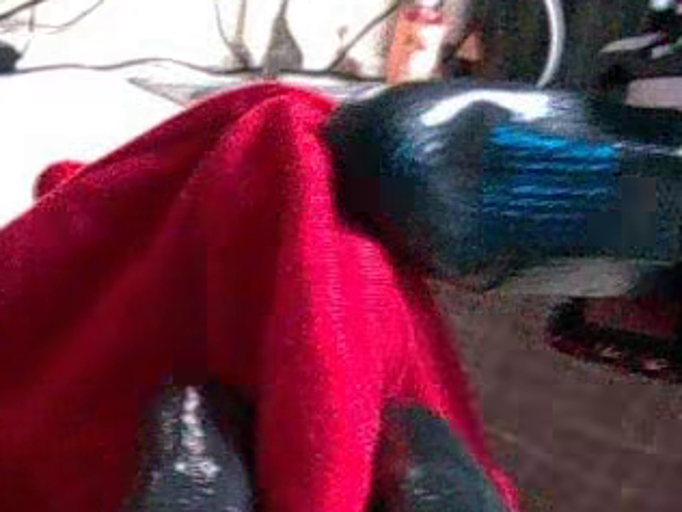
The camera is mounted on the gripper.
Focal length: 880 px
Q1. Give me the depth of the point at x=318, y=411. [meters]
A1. 0.074 m

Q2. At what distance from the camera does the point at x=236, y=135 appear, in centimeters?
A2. 10.0 cm

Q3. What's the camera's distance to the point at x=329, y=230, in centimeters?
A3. 9.1 cm

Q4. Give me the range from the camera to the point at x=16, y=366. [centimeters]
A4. 11.3 cm

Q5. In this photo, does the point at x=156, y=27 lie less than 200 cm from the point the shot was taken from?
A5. yes

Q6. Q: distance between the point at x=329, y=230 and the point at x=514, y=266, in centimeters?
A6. 3.2 cm

